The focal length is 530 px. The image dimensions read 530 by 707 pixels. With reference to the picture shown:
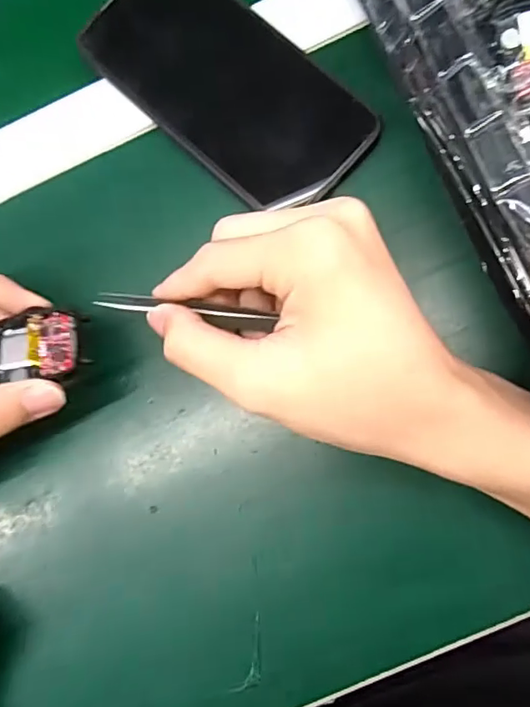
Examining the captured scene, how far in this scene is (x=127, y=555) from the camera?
0.270 meters

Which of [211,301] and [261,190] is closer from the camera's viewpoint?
[211,301]

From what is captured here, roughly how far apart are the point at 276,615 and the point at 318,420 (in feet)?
0.378

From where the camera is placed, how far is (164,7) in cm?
27.8

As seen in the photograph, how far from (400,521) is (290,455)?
0.061 metres

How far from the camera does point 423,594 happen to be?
0.245 meters

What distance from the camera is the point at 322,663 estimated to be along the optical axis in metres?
0.247

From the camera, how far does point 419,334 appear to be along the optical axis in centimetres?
19.6

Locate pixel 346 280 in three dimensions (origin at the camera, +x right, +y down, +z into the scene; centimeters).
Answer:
(2.9, -2.5, 18.0)

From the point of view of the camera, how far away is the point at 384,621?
0.246 metres

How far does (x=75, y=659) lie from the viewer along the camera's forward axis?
269 mm

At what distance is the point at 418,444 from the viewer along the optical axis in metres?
0.200

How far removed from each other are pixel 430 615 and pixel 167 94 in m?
0.288

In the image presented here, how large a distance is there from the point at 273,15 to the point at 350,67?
1.97 inches

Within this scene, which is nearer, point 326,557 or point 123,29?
point 326,557

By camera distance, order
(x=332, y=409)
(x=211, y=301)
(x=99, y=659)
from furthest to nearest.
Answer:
(x=99, y=659) > (x=211, y=301) > (x=332, y=409)

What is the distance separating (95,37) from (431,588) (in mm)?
328

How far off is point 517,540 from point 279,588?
11.2 centimetres

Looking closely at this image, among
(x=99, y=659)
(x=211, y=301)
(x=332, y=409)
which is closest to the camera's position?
(x=332, y=409)

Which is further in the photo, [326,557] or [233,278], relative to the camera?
[326,557]

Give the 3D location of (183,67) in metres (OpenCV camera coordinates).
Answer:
(-0.043, -0.151, 0.274)

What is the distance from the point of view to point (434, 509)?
0.250 metres

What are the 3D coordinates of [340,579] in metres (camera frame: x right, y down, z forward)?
(0.036, 0.106, 0.252)
